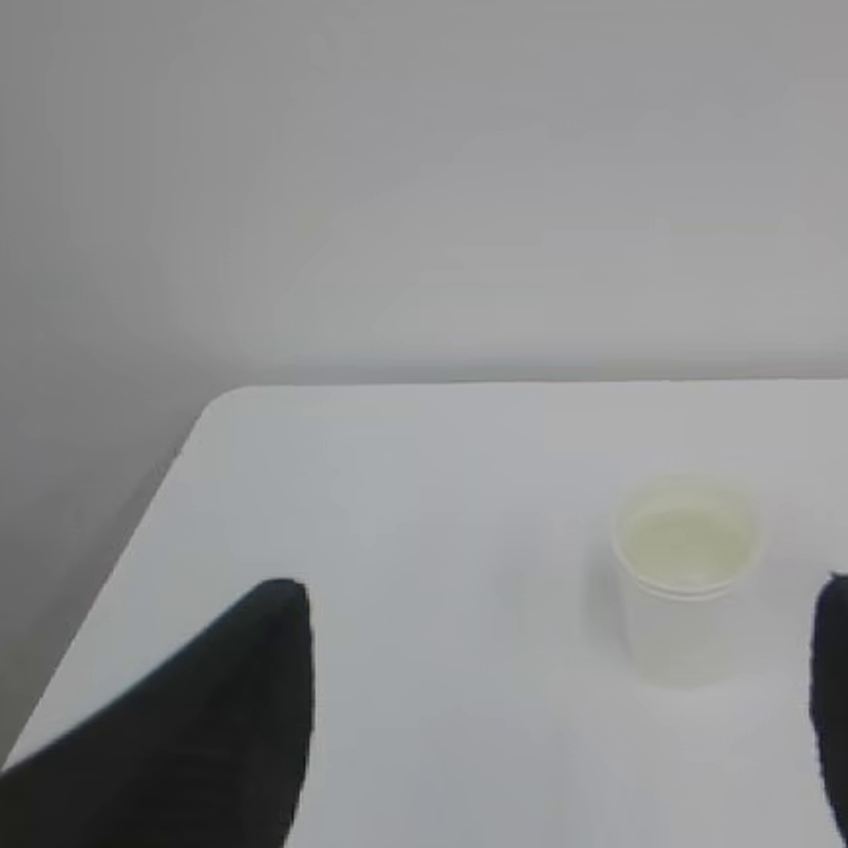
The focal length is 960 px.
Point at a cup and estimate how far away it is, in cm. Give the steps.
Position in the image: (686, 529)
Edges: (678, 476), (709, 681)
Size in pixels = √((709 - 678)² + (681 - 476)²) = 207 px
Physical size ≈ 10.0 cm
Distance from the camera = focal length · physical size / size in pixels = 960 · 10.0 / 207 = 46.4 cm
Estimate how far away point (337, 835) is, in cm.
41.2
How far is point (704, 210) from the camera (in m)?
0.602
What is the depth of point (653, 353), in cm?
67.6
